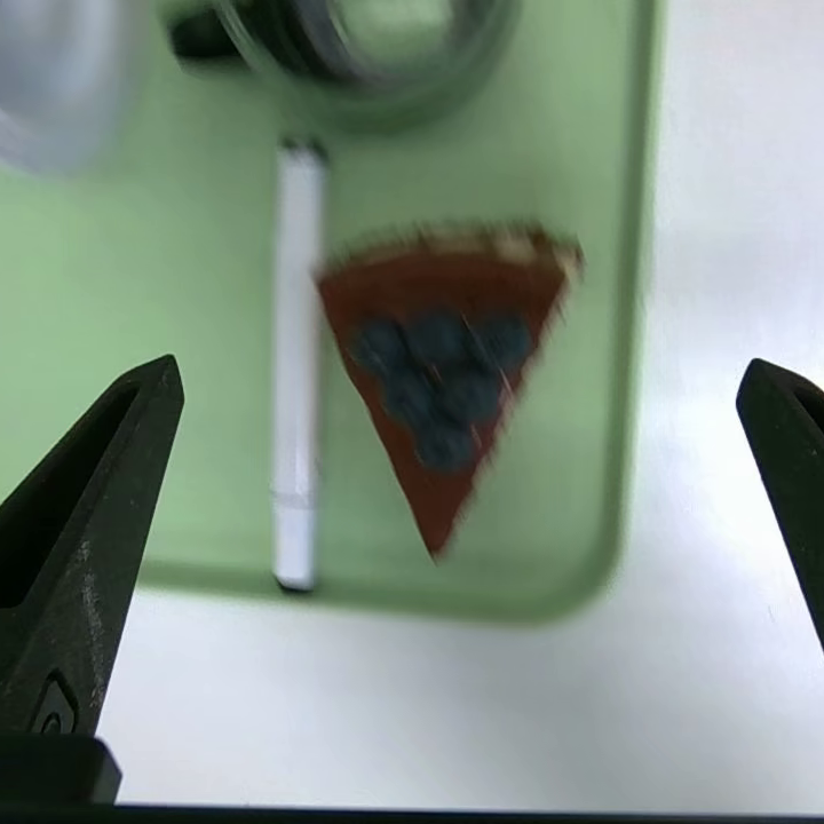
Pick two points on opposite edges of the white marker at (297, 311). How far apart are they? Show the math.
Physical size ≈ 14.9 cm
Endpoints: (289, 589), (302, 142)
Size in pixels = √((302 − 289)² + (589 − 142)²) = 447 px
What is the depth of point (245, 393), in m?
0.259
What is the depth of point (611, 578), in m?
0.254
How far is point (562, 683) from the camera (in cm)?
26.6
